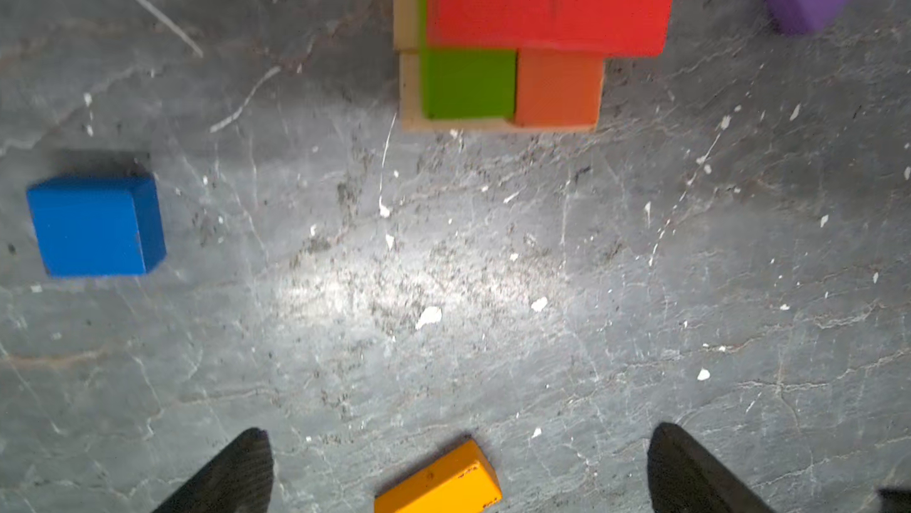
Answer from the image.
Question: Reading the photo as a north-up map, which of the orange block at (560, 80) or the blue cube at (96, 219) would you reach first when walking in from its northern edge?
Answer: the orange block

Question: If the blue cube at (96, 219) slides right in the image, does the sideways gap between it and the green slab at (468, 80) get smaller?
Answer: yes

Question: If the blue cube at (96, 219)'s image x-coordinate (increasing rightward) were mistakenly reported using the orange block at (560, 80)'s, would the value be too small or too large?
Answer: too large

